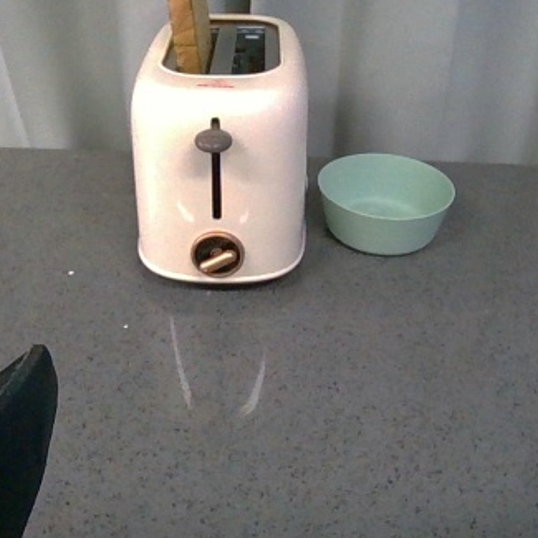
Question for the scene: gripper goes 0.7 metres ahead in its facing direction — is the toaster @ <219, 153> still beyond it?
No.

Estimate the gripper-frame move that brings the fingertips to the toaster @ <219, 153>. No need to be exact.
Left 0.03 metres, down 0.10 metres, forward 0.32 metres.

